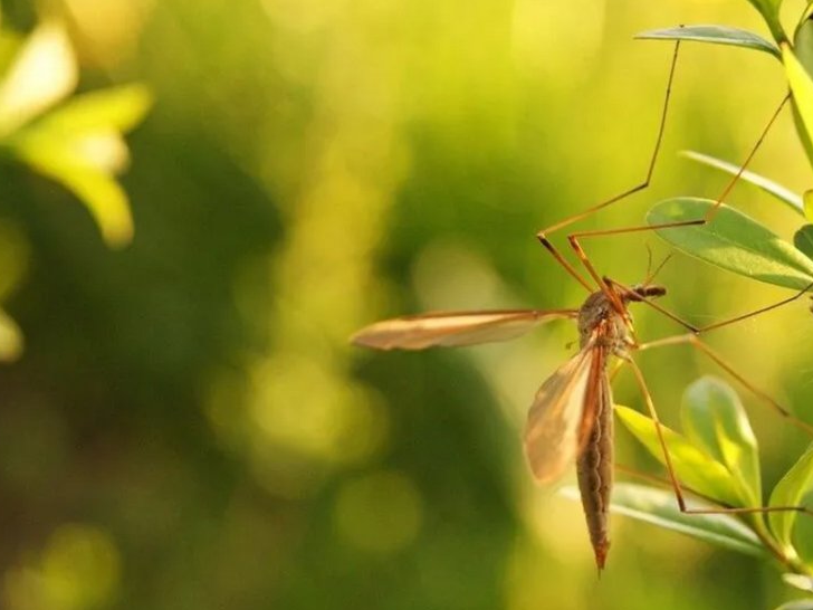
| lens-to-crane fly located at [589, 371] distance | 19 cm. |
